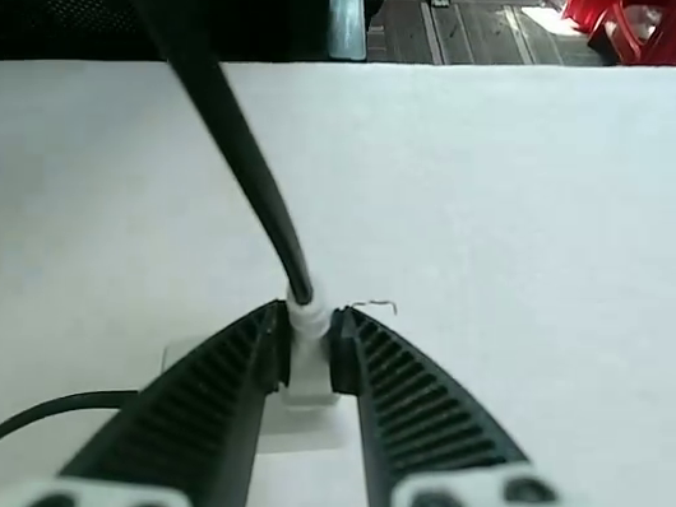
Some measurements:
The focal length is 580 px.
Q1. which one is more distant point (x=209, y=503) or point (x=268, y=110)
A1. point (x=268, y=110)

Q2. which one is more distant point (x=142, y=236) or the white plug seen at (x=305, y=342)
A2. point (x=142, y=236)

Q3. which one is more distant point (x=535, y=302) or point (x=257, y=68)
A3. point (x=257, y=68)

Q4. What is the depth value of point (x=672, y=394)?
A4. about 0.225 meters

